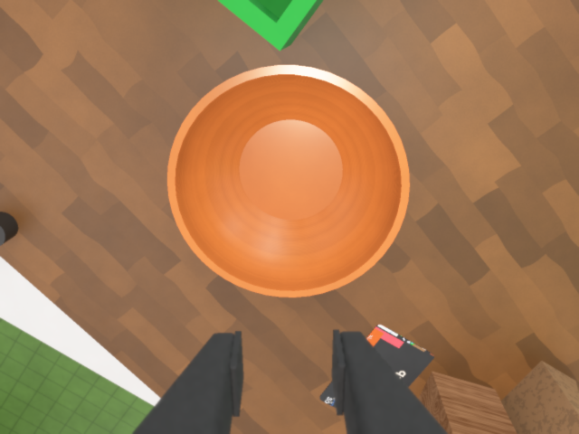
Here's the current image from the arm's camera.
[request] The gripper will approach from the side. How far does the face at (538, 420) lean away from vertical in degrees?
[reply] 0°.
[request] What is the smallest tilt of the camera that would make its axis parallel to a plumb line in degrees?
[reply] 21°.
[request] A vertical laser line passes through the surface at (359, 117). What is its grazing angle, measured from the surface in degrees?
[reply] 36°.
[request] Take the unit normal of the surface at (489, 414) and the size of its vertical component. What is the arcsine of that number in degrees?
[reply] 0°.
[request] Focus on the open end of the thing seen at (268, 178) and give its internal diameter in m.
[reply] 0.13 m.
